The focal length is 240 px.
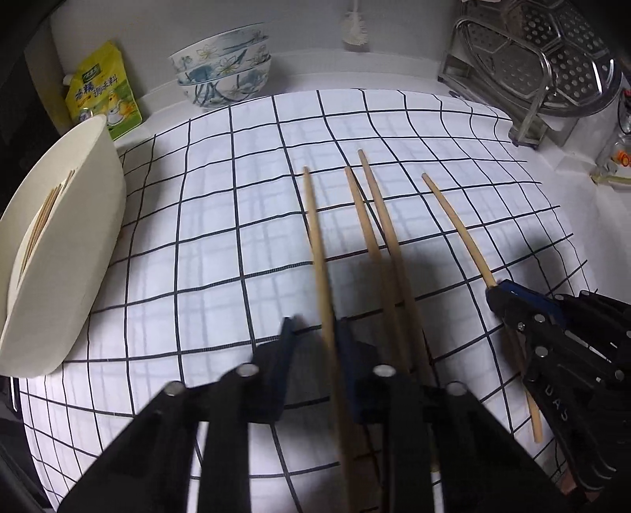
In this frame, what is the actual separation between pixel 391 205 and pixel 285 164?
91 mm

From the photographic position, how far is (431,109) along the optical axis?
0.214m

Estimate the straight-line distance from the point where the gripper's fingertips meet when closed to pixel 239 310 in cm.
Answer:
4.4

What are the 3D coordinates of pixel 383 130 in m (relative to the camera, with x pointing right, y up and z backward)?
(0.070, 0.137, -0.213)

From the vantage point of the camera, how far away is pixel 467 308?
0.133 m

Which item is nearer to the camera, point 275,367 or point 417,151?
point 275,367

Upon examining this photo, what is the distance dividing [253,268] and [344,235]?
0.203ft

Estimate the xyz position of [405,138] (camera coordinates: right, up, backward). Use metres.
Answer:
(0.092, 0.129, -0.210)

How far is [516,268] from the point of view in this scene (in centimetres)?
14.5

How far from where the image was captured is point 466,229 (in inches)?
6.33

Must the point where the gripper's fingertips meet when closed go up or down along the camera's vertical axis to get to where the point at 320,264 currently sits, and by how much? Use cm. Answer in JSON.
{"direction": "up", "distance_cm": 3.5}

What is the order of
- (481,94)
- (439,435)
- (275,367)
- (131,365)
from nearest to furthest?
(439,435), (275,367), (131,365), (481,94)

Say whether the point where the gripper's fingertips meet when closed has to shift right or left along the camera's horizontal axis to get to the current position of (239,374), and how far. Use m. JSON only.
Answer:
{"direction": "left", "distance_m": 0.026}

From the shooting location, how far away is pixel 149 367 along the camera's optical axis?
0.115 m

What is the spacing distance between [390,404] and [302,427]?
67 millimetres

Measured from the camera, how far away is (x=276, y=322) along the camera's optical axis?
0.131m

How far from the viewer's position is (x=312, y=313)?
13.4 centimetres

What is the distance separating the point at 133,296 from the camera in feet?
0.445

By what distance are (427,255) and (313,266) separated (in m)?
0.077

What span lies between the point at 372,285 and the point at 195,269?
0.371 ft

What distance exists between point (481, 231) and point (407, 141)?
0.116 meters

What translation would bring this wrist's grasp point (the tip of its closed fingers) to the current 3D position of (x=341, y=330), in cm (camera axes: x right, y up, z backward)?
(1.2, 0.5, 2.4)

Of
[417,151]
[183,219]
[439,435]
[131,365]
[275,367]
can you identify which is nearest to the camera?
[439,435]

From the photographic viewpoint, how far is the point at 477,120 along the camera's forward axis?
0.215 metres

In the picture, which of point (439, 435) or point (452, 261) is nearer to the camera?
point (439, 435)

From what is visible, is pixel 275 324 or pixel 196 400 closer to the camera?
pixel 196 400

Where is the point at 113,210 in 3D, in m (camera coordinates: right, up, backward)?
(-0.158, 0.042, -0.137)
